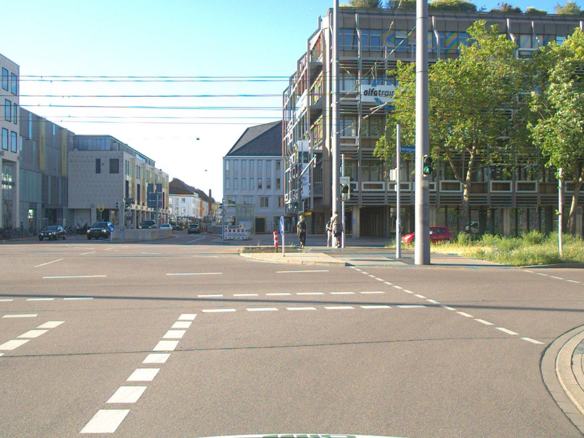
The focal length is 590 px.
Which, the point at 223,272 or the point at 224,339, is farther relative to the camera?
the point at 223,272

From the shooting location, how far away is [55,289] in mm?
12196

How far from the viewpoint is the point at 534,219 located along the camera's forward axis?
66755 millimetres

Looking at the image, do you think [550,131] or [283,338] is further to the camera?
[550,131]

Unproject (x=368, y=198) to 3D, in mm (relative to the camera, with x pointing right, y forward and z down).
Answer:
(7255, 56210, -1918)

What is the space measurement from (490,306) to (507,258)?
9.59m

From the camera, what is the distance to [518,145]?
47.2 meters

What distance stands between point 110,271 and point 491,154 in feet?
156

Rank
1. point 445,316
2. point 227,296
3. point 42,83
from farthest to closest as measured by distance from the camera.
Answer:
point 42,83
point 227,296
point 445,316

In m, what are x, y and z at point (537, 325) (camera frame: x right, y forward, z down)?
(3.66, 8.88, 1.51)

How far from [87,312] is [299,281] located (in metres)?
5.61

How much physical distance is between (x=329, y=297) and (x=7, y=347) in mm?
6068

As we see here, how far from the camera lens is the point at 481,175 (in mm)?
57974

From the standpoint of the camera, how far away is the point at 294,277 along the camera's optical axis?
14.6m

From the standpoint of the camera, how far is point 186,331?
789cm

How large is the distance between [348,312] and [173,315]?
2806 millimetres

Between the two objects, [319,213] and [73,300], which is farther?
[319,213]

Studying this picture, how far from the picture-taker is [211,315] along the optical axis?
30.6 ft

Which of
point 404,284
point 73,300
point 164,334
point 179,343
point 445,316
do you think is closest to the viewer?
point 179,343

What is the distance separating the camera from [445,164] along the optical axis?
57.4 m

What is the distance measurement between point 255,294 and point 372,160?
4605 centimetres

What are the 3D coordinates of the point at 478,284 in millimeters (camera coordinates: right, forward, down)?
(4274, 13632, 1438)

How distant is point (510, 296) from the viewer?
11.9 meters
